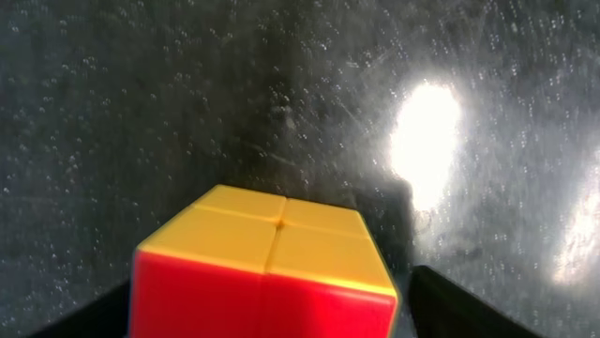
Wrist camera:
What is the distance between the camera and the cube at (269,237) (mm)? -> Roughly 74 mm from the viewpoint.
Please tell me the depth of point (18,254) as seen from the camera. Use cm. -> Roughly 12 cm.
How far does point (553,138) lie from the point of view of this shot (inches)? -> Around 4 in.
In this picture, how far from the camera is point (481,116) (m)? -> That's 0.10 m.
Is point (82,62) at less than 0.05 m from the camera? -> no
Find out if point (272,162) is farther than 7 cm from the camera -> yes
